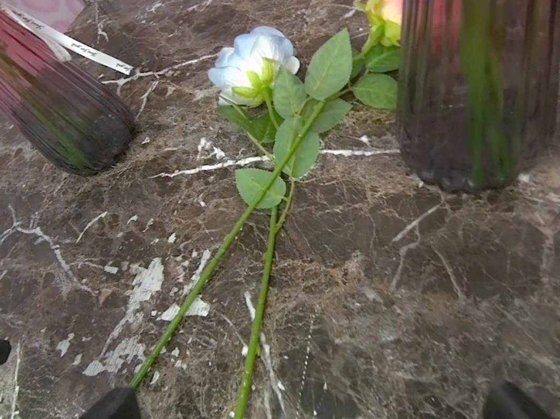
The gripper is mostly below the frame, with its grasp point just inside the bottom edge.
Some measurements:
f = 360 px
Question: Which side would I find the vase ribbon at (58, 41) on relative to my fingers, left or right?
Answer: left

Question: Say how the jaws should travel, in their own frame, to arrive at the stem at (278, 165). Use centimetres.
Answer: left 2.6 cm, down 2.6 cm, forward 24.0 cm

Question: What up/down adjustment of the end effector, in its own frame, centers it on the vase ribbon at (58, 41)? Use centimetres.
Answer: up 6.6 cm

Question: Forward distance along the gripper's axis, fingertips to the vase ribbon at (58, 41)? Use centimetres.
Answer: approx. 32.1 cm

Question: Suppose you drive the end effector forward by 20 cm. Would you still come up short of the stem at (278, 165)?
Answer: yes

